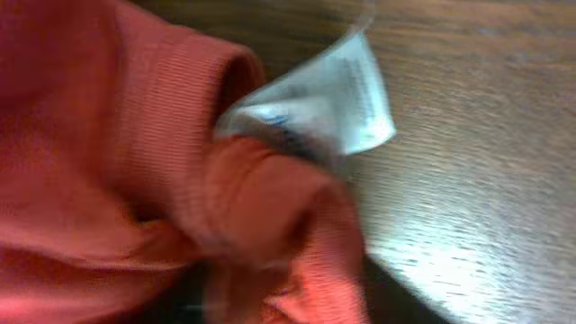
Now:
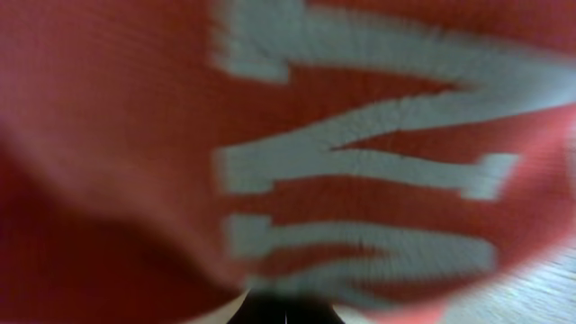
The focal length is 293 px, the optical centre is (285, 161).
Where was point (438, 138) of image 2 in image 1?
out of view
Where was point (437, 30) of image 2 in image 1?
out of view
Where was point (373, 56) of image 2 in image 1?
out of view
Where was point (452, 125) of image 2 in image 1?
out of view
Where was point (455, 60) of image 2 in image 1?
out of view
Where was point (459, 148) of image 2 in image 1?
out of view
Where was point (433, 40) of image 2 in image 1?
out of view
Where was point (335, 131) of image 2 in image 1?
out of view
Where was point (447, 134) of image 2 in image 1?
out of view
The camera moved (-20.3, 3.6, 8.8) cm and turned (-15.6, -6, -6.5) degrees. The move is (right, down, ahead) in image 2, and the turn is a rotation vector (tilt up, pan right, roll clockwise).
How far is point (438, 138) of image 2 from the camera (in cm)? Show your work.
In image 1: out of view, so can't triangulate
Depth ~ 8.4 cm
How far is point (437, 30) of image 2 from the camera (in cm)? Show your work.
In image 1: out of view, so can't triangulate
Depth ~ 7.0 cm
